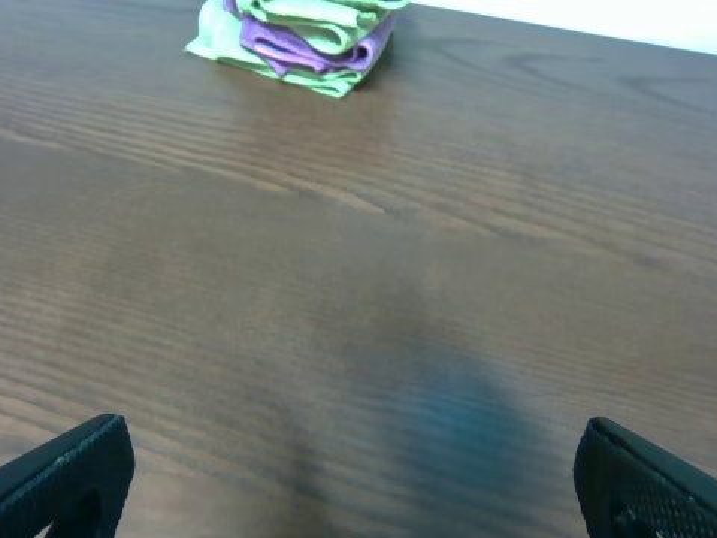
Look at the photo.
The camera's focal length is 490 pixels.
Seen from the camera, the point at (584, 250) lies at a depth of 12 in.
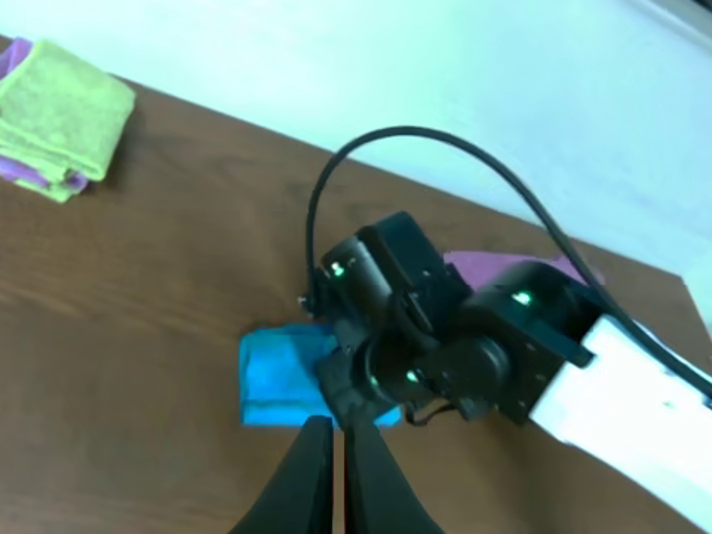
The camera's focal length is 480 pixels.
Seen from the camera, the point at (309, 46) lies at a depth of 25 in.
